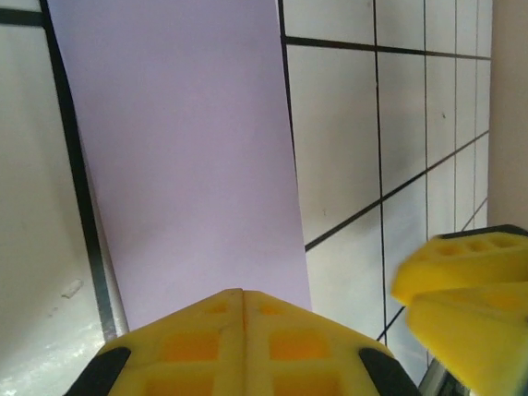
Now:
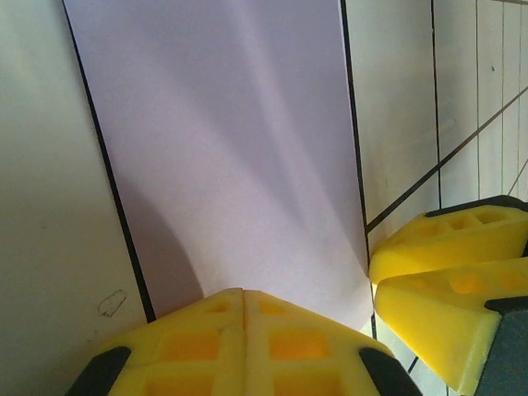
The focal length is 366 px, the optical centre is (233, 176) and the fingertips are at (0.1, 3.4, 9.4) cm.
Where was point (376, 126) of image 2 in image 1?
[315, 164]
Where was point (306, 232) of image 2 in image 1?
[252, 246]
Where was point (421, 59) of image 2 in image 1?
[364, 108]
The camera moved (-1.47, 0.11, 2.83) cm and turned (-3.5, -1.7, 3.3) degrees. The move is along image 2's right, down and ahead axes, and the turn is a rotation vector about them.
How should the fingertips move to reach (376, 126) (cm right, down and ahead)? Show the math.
In image 1: (315, 164)
Lens distortion: small
With the camera's turn undone = (315, 164) rotated by (3.5, 1.7, -3.3) degrees = (325, 136)
Shift in x = 325 − 376 = -51 px
Pixels from centre = 325 − 233 = 92 px
Depth = (focal length × move right − pixels from centre × move ahead) / shift = (366 × (-1.47) − 92 × 2.83) / (-51) = (-538.02 − 260.36) / (-51) = -798.38 / (-51) = 15.7 cm
Right of the camera = (x − centre x) × depth / focal length = (376 − 233) × 15.7 / 366 = 6.1 cm
Down from the camera = (y − centre y) × depth / focal length = (126 − 176) × 15.7 / 366 = -2.1 cm
From the fingertips = (right, down, depth) − fingertips = (6.1, -2.1, 15.7) − (0.1, 3.4, 9.4) = (6.0, -5.5, 6.3) cm
Would closing now pinch that exact spot? no
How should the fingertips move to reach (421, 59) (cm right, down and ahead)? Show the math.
In image 1: (364, 108)
Lens distortion: small
With the camera's turn undone = (364, 108) rotated by (3.5, 1.7, -3.3) degrees = (373, 76)
Shift in x = 373 − 421 = -48 px
Pixels from centre = 373 − 233 = 140 px
Depth = (focal length × move right − pixels from centre × move ahead) / shift = (366 × (-1.47) − 140 × 2.83) / (-48) = (-538.02 − 396.2) / (-48) = -934.22 / (-48) = 19.5 cm
Right of the camera = (x − centre x) × depth / focal length = (421 − 233) × 19.5 / 366 = 10.0 cm
Down from the camera = (y − centre y) × depth / focal length = (59 − 176) × 19.5 / 366 = -6.2 cm
From the fingertips = (right, down, depth) − fingertips = (10.0, -6.2, 19.5) − (0.1, 3.4, 9.4) = (9.9, -9.6, 10.1) cm
Would closing now pinch that exact spot? no
